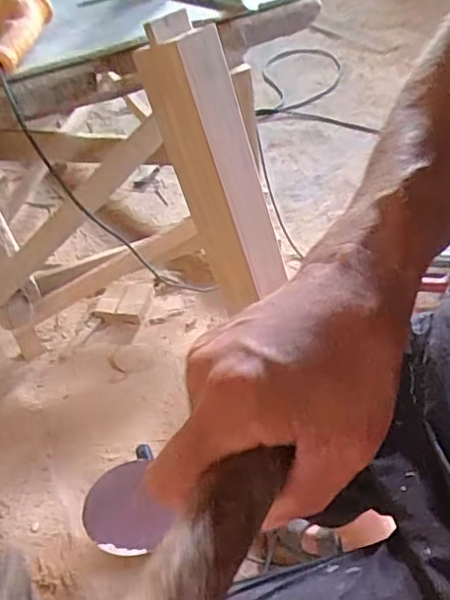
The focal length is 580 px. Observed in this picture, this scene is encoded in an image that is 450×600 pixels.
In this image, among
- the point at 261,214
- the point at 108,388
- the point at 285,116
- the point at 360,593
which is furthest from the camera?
the point at 285,116

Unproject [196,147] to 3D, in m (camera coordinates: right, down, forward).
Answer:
(-0.050, -0.266, 1.050)

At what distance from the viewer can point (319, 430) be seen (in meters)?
0.22

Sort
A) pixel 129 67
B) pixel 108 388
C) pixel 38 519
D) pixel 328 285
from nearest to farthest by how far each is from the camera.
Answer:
pixel 328 285, pixel 129 67, pixel 38 519, pixel 108 388

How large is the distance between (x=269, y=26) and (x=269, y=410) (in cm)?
88.2

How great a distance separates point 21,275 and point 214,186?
0.44 m

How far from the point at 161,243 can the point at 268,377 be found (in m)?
1.17

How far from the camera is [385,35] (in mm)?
2566

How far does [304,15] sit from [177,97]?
24.8 centimetres

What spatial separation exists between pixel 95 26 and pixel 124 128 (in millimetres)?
1480

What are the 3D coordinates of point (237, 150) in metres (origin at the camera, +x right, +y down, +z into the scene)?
(0.024, -0.275, 1.101)

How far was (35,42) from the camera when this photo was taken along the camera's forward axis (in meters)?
0.88

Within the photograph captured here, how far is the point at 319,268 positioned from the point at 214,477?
0.343 ft

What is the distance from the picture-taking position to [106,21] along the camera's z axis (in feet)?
3.24

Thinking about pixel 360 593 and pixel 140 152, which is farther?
pixel 140 152

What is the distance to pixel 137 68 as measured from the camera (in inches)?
35.98

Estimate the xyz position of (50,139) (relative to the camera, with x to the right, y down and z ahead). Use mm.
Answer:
(-337, -308, 1164)

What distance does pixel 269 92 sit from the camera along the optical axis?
2.28 metres

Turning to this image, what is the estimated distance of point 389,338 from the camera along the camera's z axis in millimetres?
228

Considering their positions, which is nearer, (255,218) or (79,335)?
(255,218)

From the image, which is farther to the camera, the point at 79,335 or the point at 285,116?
the point at 285,116

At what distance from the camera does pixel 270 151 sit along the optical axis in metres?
1.96

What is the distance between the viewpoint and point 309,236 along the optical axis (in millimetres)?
1680
